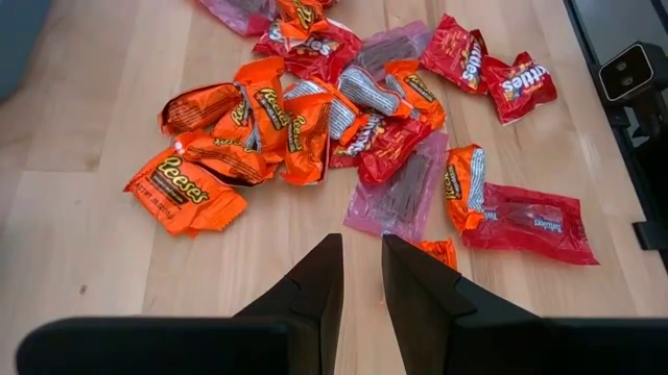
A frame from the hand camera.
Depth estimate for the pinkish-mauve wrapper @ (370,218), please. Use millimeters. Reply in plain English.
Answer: The z-distance from the camera to the pinkish-mauve wrapper @ (370,218) is 264 mm.
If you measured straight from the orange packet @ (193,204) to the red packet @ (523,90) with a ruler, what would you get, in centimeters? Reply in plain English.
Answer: The direct distance between the orange packet @ (193,204) and the red packet @ (523,90) works out to 30.9 cm.
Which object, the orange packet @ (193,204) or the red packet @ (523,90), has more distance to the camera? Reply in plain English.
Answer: Of the orange packet @ (193,204) and the red packet @ (523,90), the one with the larger depth is the red packet.
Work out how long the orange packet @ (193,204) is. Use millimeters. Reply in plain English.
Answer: Judging from the image, the orange packet @ (193,204) is about 69 mm long.
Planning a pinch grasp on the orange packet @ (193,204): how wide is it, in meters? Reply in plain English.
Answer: From the image, the width of the orange packet @ (193,204) is estimated at 0.046 m.
